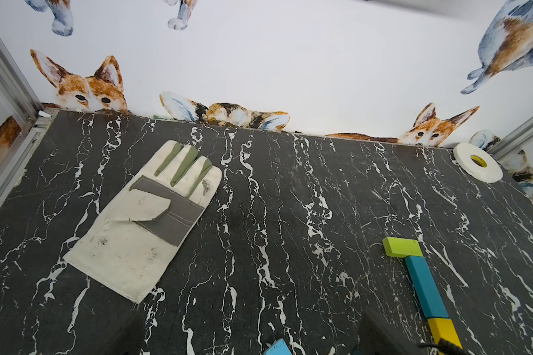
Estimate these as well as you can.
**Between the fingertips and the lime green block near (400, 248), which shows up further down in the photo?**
the fingertips

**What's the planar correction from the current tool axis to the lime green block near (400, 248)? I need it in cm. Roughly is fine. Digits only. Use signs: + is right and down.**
26, 17

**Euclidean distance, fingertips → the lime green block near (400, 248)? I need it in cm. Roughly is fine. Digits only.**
40

